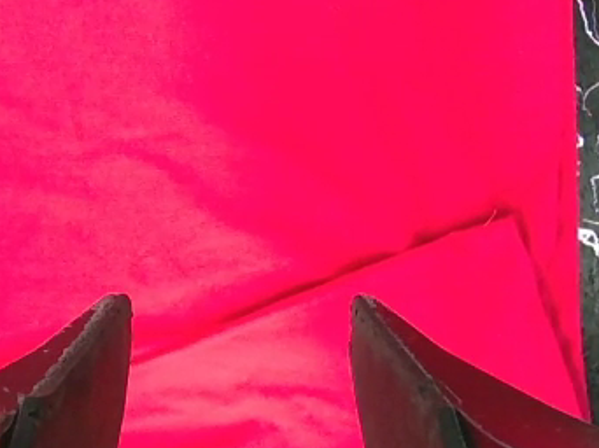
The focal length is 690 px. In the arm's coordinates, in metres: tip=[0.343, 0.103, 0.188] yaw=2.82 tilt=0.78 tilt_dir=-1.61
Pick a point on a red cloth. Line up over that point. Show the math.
Red cloth: pixel (246, 84)
Spot straight below the gripper: (340, 219)
Error right in the image ≈ -0.042 m
Error up in the image ≈ 0.061 m
Image right, in the arm's axes = (cos(yaw), sin(yaw)) = (cos(2.82), sin(2.82)) = (-0.949, 0.316)
Image up, in the arm's axes = (-sin(yaw), cos(yaw)) = (-0.316, -0.949)
Move = error right × image right + error up × image up = -0.042 × (-0.949, 0.316) + 0.061 × (-0.316, -0.949) = (0.021, -0.071) m
Goal = tip + move = (0.343, 0.103) + (0.021, -0.071) = (0.364, 0.032) m
Length of the move = √(0.021² + (-0.071)²) = 0.074 m
Lined up already (within 0.02 m)? 0.074 ≥ 0.02, so no
